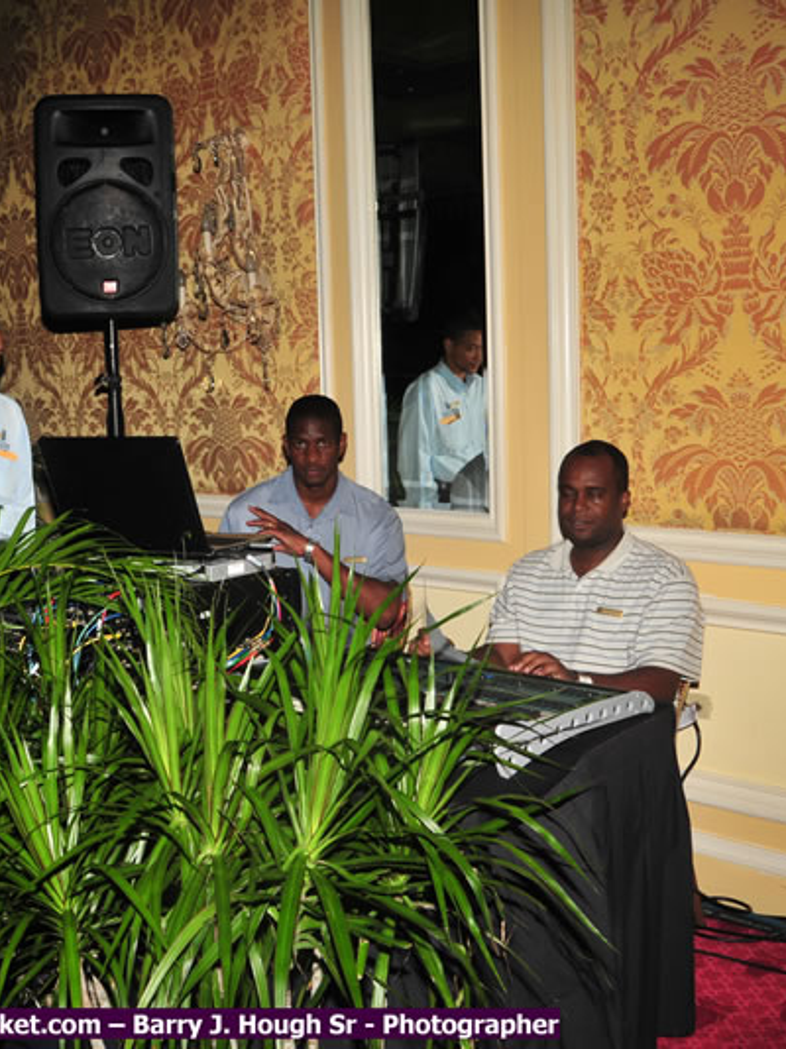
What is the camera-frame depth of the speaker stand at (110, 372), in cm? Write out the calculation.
Edges: (109, 321), (117, 438)
Real span parallel to the image plane ≈ 39.4 cm
Span in the image = sqrt((117 - 109)^2 + (438 - 321)^2) = 117 px
Focal length ≈ 1180 px
Depth = focal length * real span / span in the image = 1180 * 39.4 / 117 = 397.4 cm
